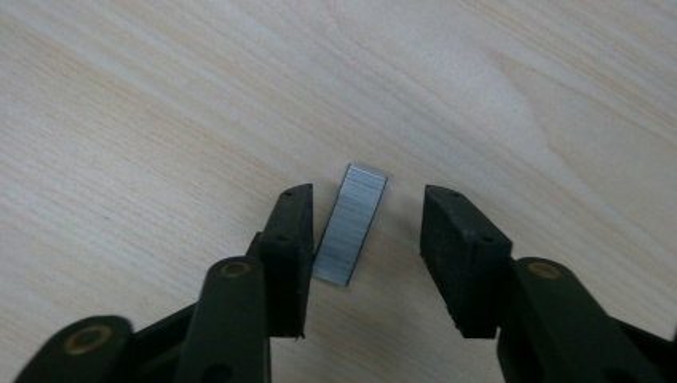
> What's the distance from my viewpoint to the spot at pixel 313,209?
11.3 centimetres
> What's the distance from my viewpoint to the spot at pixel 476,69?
11.4 centimetres
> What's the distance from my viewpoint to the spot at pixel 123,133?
11.0 centimetres
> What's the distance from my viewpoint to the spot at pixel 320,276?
11.0 centimetres
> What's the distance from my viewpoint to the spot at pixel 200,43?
11.0 centimetres
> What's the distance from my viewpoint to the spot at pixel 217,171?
11.1 centimetres
